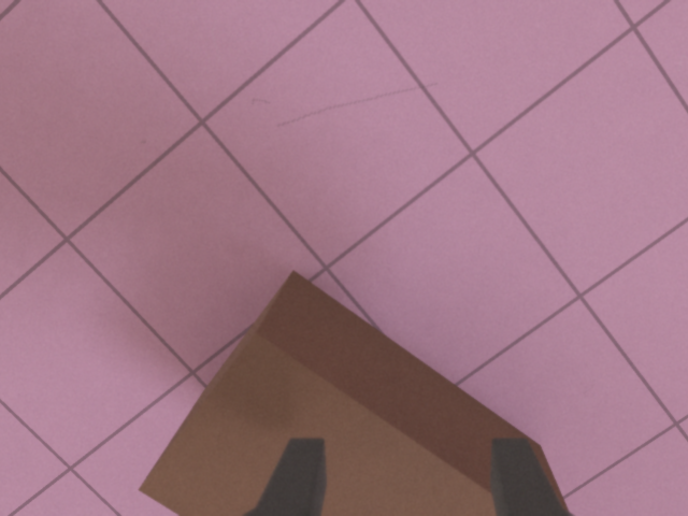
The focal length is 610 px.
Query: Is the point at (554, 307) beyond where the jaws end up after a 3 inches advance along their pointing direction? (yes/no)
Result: no
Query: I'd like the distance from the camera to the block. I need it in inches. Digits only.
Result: 4.5
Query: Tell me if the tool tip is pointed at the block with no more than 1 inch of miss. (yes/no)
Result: yes
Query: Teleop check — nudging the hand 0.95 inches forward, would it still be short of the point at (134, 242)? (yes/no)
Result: yes
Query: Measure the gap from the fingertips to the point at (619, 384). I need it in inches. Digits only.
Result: 3.2
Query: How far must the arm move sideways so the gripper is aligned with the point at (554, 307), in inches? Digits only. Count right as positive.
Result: 1.5
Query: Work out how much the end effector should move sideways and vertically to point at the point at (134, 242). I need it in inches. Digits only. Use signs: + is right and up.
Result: -2.7, 0.9
